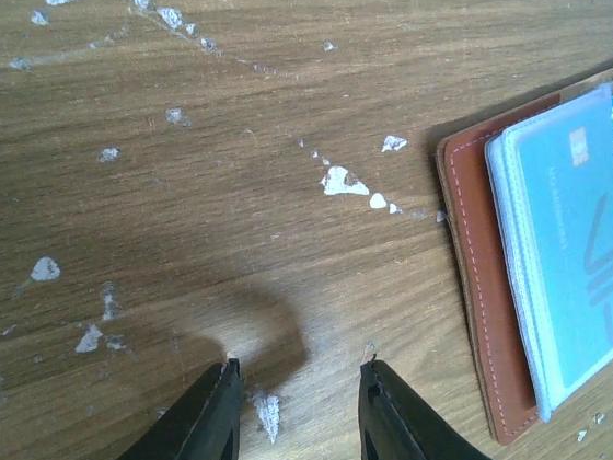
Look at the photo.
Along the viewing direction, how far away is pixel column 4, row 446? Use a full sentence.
As far as I can tell, pixel column 4, row 446 is 77 mm from the camera.
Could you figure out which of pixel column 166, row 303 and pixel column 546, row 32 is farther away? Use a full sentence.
Comparing pixel column 546, row 32 and pixel column 166, row 303, the more distant object is pixel column 546, row 32.
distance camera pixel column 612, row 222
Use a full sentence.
Relative to the camera, pixel column 612, row 222 sits at a depth of 146 mm.
